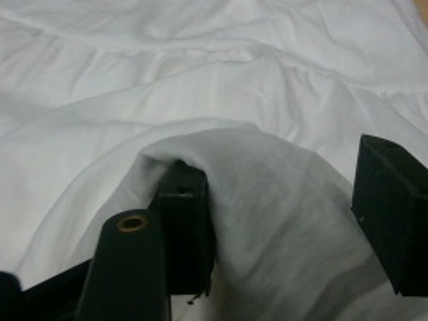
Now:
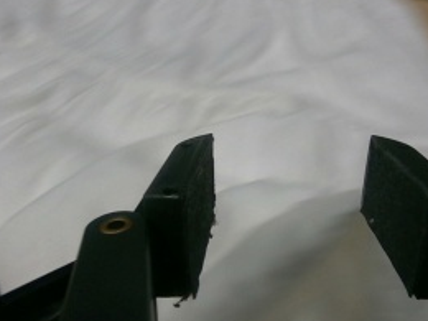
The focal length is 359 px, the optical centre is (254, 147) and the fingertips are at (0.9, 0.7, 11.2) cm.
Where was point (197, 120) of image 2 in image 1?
[153, 75]
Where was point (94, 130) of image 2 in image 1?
[36, 89]
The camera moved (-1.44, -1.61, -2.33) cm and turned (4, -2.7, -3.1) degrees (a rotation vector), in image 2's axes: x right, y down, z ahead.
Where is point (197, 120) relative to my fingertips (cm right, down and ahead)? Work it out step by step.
In image 1: (153, 75)
Lens distortion: small
Corrected for the turn = (153, 75) rotated by (-4, 2.7, 3.1) degrees = (175, 97)
Disparity in y = 97 - 120 = -23 px
Pixels from centre = 97 - 147 = -50 px
Depth = (focal length * move down - pixels from centre * move ahead) / disparity = (359 * (-1.61) - (-50) * (-2.33)) / (-23) = (-577.99 - 116.5) / (-23) = -694.49 / (-23) = 30.2 cm
Right of the camera = (x - centre x) * depth / focal length = (197 - 254) * 30.2 / 359 = -4.8 cm
Down from the camera = (y - centre y) * depth / focal length = (120 - 147) * 30.2 / 359 = -2.3 cm
From the fingertips = (right, down, depth) - fingertips = (-4.8, -2.3, 30.2) - (0.9, 0.7, 11.2) = (-5.7, -3.0, 19.0) cm
Between the fingers? no
